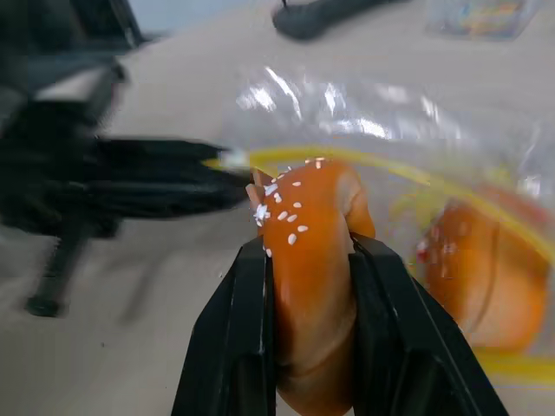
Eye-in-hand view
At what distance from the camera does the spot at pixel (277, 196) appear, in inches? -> about 3.3 in
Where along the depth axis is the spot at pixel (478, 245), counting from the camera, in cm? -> about 14.3 cm
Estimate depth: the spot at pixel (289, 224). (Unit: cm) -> about 7.4 cm
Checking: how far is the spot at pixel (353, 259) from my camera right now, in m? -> about 0.073 m
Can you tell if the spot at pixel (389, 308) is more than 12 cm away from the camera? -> no
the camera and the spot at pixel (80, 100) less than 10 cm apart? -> no
